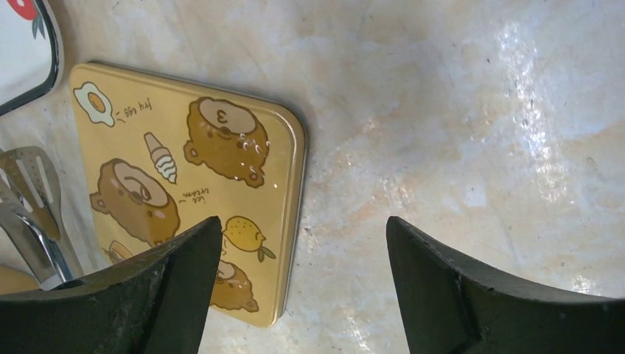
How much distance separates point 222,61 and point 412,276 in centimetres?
16.0

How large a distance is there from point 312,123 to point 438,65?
0.073 metres

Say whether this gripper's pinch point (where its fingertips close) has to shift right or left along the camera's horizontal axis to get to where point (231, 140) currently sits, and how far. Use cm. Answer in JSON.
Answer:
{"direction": "left", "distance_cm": 4.6}

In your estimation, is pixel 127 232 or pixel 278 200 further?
pixel 127 232

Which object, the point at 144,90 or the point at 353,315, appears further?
the point at 353,315

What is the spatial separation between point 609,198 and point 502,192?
4.6 cm

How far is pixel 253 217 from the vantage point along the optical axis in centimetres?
21.4

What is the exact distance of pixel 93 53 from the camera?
224 millimetres

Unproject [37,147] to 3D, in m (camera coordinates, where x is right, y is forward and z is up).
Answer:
(-0.243, 0.277, 0.028)

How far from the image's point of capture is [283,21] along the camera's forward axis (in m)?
0.171

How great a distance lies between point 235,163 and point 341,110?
2.93 inches

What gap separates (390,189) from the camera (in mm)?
188

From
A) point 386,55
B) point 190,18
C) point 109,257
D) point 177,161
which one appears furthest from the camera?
point 109,257

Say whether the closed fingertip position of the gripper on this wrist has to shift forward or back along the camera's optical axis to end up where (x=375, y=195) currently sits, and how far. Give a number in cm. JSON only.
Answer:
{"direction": "forward", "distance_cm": 4.3}

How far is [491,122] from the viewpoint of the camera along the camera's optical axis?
0.156 metres

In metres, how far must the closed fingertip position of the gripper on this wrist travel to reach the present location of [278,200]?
0.055

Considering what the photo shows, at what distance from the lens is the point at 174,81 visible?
7.93 inches

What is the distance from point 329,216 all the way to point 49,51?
238mm

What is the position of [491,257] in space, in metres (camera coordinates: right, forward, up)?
(0.103, 0.182, -0.045)

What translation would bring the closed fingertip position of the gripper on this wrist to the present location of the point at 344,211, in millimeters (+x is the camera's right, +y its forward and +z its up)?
(24, 54, 0)

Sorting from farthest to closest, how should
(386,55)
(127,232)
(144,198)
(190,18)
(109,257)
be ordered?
1. (109,257)
2. (127,232)
3. (144,198)
4. (190,18)
5. (386,55)

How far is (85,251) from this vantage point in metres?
0.326

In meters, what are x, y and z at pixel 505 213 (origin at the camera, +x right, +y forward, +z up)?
(0.104, 0.170, -0.018)

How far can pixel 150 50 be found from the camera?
0.678 ft

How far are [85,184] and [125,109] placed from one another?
0.115 m

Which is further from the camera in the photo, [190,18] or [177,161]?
[177,161]

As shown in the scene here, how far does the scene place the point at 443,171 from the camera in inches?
6.81
